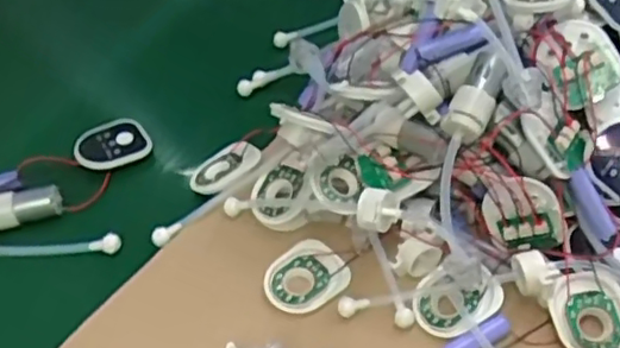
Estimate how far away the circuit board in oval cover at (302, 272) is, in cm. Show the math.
Opposite edges: (271, 304), (338, 254)
True size ≈ 5.8 cm
Size in pixels = √((338 - 271)² + (304 - 254)²) = 84 px
Focal length ≈ 720 px
Distance from the camera = focal length × true size / size in pixels = 720 × 5.8 / 84 = 49.7 cm
